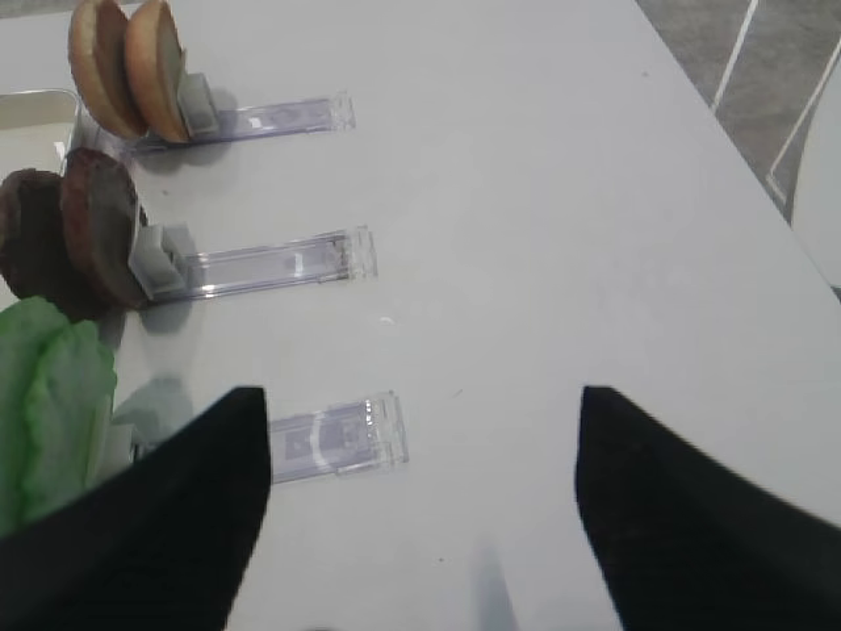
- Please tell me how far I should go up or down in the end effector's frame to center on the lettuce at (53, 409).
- down by 5.1 centimetres
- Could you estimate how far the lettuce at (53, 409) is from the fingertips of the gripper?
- 16.5 centimetres
